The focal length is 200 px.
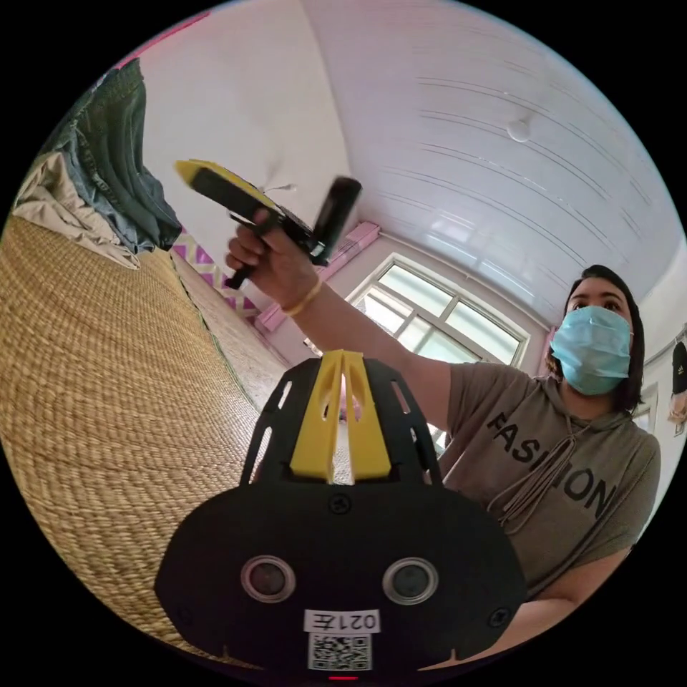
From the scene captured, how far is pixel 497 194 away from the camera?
1291 mm

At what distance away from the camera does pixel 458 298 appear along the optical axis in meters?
2.687

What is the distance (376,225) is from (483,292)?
6.718 feet

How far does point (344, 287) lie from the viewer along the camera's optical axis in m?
2.949

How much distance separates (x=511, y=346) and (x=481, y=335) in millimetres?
486

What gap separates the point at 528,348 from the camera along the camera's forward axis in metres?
2.088

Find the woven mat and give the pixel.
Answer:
(107, 401)

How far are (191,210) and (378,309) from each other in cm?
273.7

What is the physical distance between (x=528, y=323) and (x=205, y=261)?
427.8 centimetres

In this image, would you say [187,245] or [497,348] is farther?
[497,348]

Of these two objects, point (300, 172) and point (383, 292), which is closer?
point (300, 172)

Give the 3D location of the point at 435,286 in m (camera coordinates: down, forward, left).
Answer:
(-0.984, 2.874, -1.365)

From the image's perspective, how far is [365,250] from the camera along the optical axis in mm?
3158

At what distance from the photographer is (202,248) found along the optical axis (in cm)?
177.6

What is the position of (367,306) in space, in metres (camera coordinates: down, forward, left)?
(-0.673, 3.063, -0.316)

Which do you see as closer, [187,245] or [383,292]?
[187,245]

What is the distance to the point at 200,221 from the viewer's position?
1.541 metres

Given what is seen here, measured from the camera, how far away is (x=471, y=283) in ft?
8.346
